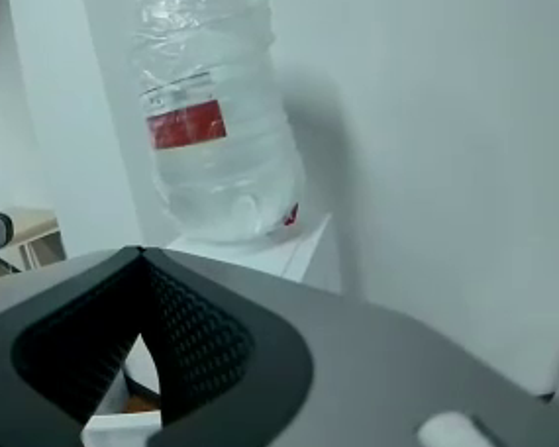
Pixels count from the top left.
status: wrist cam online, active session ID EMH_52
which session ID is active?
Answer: The active session ID is EMH_52.
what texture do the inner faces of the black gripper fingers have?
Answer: rows of small raised bumps
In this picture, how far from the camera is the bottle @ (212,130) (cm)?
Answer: 42.2 cm.
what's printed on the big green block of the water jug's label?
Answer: The block on the jug's label is red, not green, and any print on it is too blurry to read.
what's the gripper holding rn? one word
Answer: Nothing
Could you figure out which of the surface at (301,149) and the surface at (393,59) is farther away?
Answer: The surface at (301,149).
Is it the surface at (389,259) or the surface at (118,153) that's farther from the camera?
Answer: The surface at (389,259).
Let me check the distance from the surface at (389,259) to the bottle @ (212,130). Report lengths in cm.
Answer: 64.9 cm.
